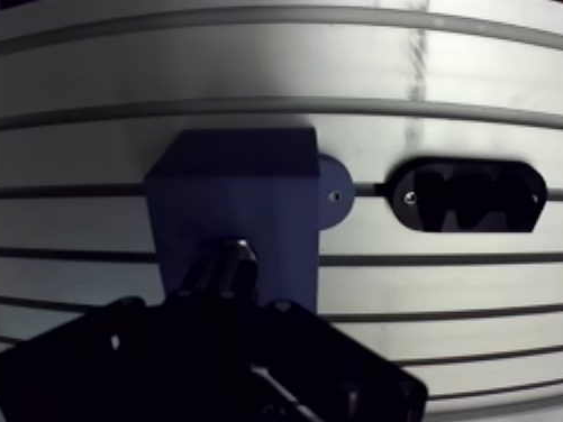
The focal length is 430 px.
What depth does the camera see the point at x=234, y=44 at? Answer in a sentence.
The point at x=234, y=44 lies at roughly 0.213 m from the camera.

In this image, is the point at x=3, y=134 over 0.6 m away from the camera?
No.

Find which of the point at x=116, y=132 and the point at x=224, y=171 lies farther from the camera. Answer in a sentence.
In terms of distance to the camera, between the point at x=116, y=132 and the point at x=224, y=171 the larger belongs to the point at x=116, y=132.

